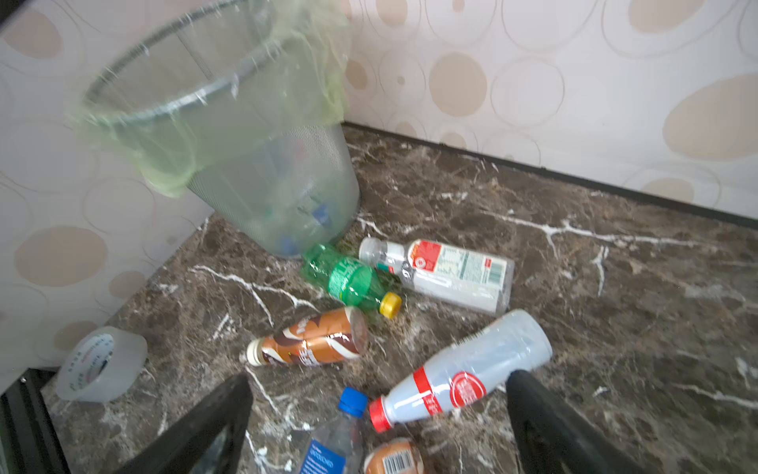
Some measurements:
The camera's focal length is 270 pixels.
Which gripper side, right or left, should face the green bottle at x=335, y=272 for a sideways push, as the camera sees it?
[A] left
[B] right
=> A
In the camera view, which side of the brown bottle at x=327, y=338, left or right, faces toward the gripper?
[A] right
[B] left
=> A
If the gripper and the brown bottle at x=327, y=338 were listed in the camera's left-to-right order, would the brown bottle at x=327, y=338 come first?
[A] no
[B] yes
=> B
